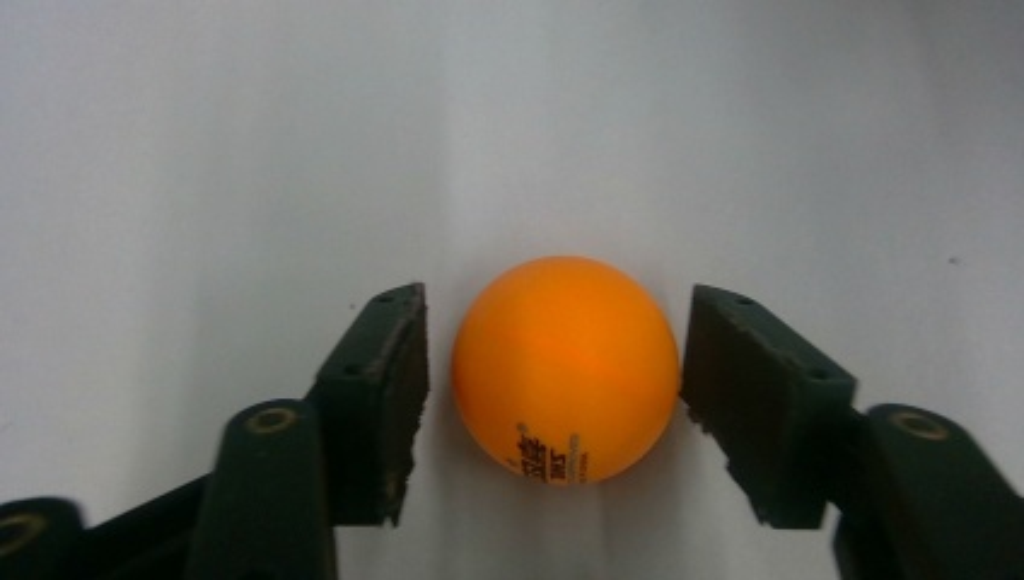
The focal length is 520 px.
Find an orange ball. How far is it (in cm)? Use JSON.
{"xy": [566, 356], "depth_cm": 8.2}
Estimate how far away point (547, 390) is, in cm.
8.2
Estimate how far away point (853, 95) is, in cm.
12.8
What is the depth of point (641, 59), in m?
0.136
